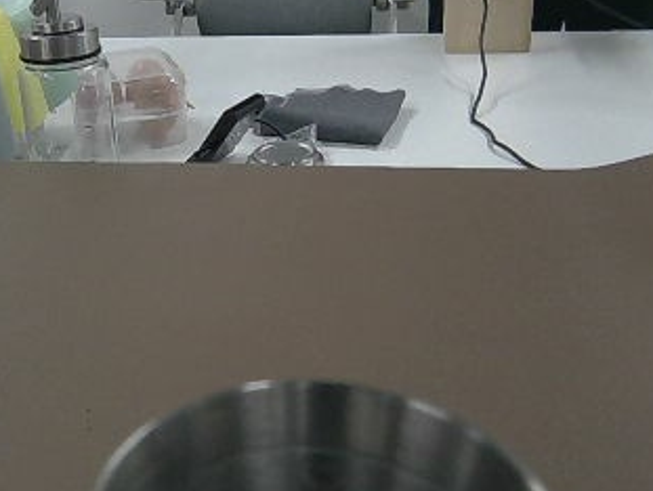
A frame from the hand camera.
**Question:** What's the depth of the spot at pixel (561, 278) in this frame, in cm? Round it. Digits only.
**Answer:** 43

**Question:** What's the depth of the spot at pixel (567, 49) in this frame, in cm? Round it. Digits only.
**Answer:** 112

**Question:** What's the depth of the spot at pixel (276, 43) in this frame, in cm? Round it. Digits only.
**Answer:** 118

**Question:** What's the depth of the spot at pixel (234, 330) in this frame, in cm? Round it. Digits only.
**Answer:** 39

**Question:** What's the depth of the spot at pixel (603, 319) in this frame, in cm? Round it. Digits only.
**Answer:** 40

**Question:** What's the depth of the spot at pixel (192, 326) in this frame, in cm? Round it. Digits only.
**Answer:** 40

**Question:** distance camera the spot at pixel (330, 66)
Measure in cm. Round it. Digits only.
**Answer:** 109

